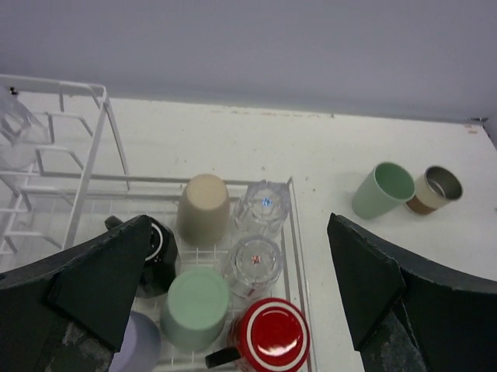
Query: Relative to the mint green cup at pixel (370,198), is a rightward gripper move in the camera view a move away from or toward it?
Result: Toward
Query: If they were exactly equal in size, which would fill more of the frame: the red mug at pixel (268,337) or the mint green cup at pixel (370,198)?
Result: The red mug
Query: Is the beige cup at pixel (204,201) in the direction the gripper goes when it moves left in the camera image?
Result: Yes
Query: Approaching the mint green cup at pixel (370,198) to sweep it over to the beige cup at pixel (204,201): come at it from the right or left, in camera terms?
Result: Right
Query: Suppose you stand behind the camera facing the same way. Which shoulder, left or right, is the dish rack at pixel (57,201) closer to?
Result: Left
